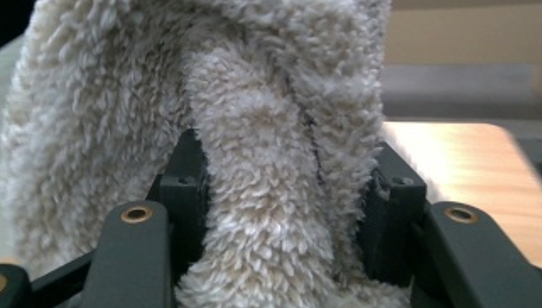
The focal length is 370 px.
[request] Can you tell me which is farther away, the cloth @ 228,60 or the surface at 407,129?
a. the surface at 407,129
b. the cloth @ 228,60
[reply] a. the surface at 407,129
